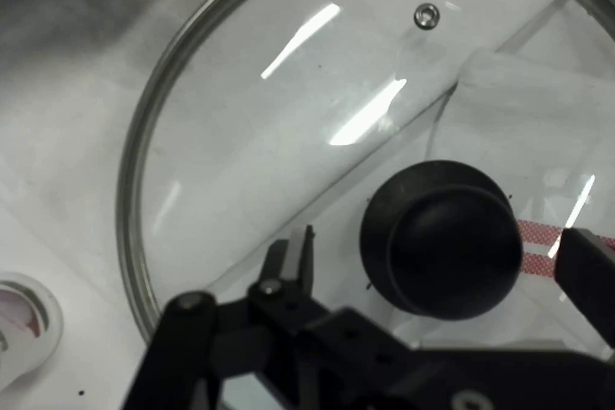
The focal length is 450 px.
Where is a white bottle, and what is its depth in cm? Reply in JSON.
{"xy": [10, 331], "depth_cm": 16.5}
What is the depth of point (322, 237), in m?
0.200
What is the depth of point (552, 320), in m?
0.217
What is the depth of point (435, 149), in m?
0.199
